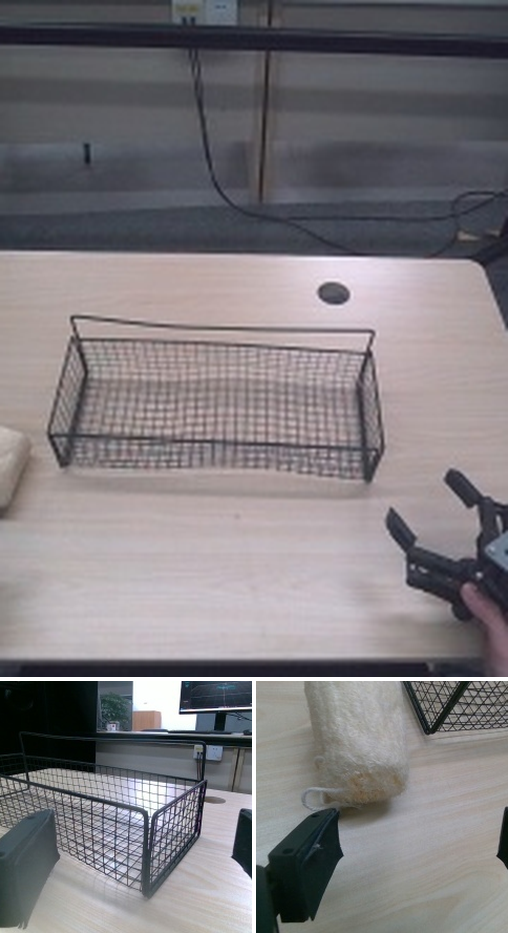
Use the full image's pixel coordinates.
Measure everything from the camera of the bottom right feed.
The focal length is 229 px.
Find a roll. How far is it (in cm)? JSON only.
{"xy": [356, 739], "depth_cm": 12.2}
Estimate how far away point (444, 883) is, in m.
0.169
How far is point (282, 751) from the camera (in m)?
0.169
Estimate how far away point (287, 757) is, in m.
0.169
